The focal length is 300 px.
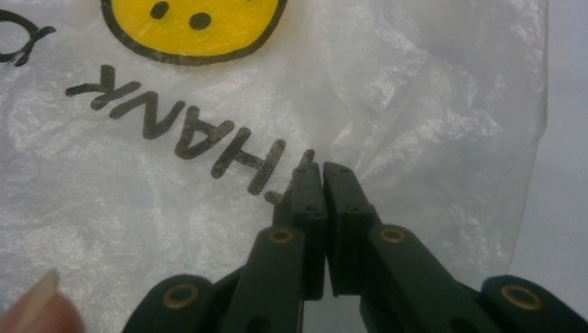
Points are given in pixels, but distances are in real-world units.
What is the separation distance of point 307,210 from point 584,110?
157mm

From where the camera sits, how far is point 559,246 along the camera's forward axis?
0.132 metres

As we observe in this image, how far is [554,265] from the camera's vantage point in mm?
131

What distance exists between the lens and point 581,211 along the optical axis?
133 millimetres

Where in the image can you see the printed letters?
[208, 146]

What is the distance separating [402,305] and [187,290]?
0.131 ft

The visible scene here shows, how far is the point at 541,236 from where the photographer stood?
5.38 inches

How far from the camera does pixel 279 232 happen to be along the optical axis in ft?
0.240

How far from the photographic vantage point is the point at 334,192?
8.9 cm

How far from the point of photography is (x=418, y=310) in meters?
0.049

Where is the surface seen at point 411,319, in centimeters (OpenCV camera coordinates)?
(2.0, 2.5, 5.0)

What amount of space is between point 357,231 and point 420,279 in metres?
0.023

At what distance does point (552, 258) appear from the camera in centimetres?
13.2

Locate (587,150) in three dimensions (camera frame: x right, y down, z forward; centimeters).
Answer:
(13.7, -0.8, 13.9)
